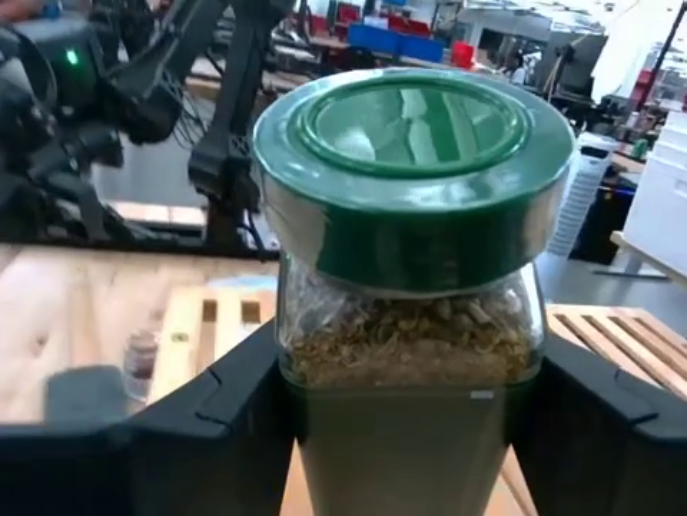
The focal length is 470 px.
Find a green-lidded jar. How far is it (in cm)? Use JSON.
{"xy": [411, 353], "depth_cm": 7.3}
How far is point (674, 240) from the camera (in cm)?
107.7
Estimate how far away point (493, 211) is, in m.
0.060
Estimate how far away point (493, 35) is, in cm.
414.3
